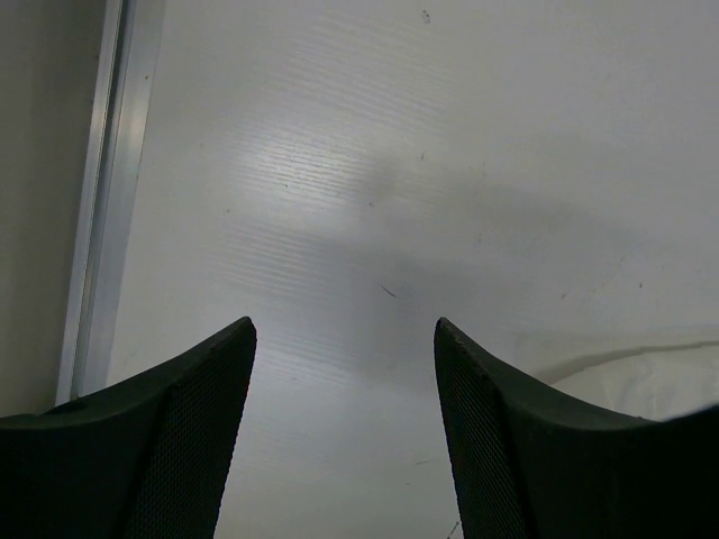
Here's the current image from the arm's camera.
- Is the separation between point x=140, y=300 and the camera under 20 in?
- yes
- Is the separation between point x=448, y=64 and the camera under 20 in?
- yes
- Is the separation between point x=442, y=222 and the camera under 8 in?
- no
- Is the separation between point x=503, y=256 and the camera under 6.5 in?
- no
